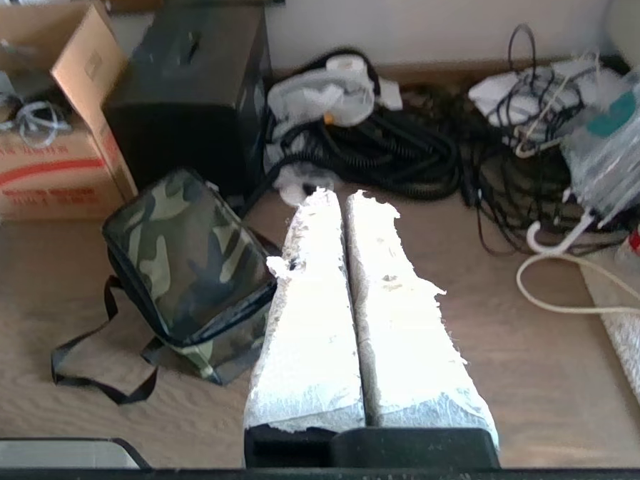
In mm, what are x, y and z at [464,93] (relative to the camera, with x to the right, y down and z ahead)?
(366, -372, 1184)

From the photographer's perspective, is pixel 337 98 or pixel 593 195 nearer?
pixel 593 195

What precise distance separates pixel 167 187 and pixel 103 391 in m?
0.35

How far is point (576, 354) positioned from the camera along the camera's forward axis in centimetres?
76.4

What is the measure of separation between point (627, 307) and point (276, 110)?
0.79 meters

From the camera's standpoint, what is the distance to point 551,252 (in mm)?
868

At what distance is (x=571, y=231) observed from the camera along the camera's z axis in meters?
0.84

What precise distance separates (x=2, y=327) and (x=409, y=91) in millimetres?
1058

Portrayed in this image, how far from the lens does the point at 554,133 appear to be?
98.7 centimetres

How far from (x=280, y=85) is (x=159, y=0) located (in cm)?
35.7

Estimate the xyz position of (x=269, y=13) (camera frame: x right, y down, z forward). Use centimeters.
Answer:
(-12.1, -53.1, 107.7)

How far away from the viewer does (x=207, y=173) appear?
942 millimetres

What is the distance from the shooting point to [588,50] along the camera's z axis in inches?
45.62

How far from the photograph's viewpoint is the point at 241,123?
2.802 feet

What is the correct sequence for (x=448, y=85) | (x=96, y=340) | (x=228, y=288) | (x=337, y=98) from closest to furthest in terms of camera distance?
1. (x=228, y=288)
2. (x=96, y=340)
3. (x=337, y=98)
4. (x=448, y=85)

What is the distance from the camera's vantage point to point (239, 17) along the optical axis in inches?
39.50

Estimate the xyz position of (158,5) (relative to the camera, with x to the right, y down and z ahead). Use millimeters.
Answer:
(-383, -553, 1067)

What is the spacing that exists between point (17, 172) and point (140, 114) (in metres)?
0.28

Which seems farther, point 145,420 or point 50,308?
point 50,308

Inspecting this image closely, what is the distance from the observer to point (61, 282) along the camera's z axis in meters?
0.88

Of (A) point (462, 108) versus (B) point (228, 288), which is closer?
(B) point (228, 288)

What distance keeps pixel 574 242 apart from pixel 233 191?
2.234ft

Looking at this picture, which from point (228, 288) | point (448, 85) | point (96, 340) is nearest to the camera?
point (228, 288)
